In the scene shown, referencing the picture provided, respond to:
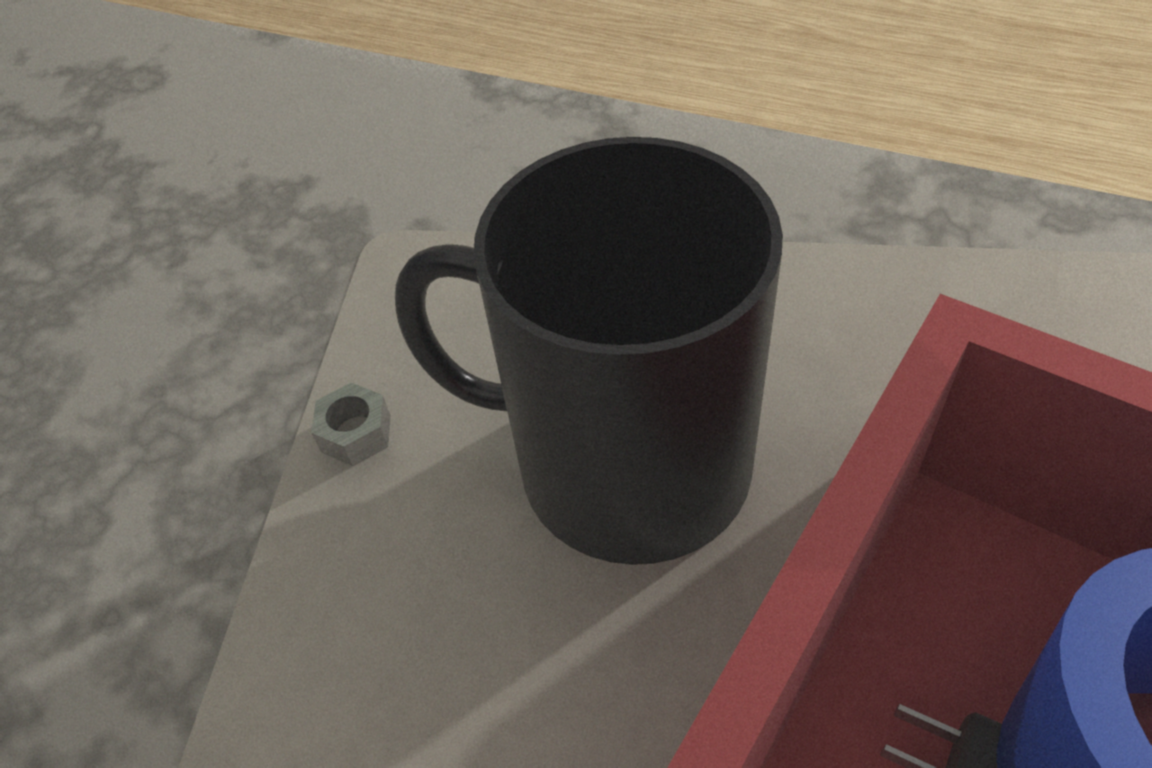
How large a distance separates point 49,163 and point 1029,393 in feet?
1.523

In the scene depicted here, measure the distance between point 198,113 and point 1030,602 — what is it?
44.9 centimetres

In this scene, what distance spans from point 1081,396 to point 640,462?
12.6 centimetres

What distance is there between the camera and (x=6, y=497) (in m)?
0.367

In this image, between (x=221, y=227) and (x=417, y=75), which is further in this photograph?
(x=417, y=75)

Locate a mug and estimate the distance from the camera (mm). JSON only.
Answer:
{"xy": [619, 278], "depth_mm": 336}

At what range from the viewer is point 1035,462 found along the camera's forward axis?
0.304m

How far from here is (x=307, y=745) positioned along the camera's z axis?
30.1 centimetres

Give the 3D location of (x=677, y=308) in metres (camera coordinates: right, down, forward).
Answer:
(0.036, -0.027, 0.342)

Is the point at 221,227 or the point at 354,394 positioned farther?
the point at 221,227

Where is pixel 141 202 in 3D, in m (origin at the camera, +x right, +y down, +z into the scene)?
(-0.209, -0.087, 0.467)

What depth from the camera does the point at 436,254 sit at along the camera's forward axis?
0.949 ft

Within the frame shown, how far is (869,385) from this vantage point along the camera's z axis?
36.9cm

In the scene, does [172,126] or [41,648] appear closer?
[41,648]

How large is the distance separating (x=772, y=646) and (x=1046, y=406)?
0.119 meters

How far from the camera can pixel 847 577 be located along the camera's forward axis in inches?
10.06

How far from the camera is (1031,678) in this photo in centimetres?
24.8

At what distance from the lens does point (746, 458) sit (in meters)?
0.313
